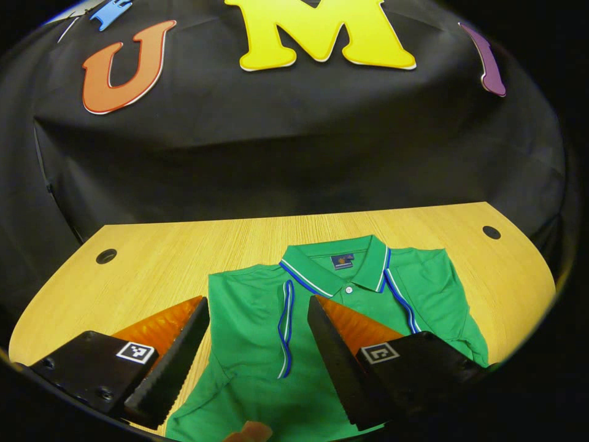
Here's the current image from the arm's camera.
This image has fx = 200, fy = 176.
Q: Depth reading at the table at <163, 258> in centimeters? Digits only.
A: 27.2
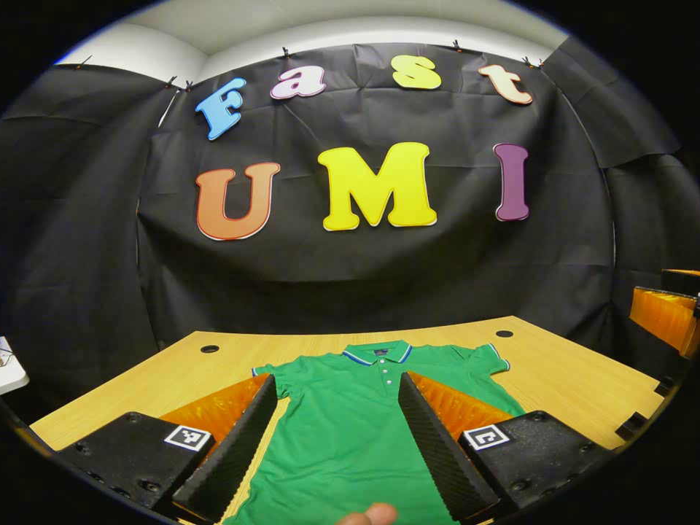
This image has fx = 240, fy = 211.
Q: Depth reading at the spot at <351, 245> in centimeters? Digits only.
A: 65.5
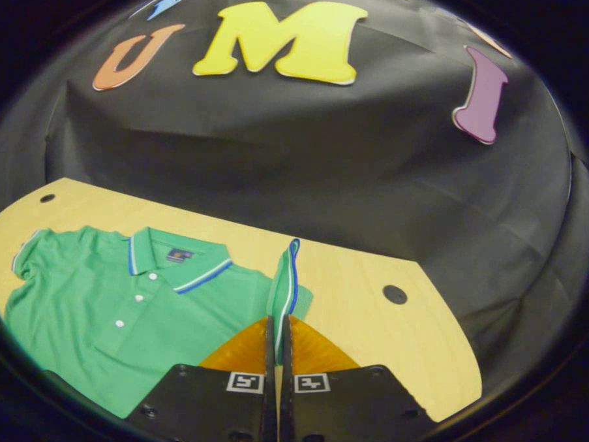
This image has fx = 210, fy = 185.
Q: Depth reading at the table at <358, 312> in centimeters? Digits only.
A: 26.5
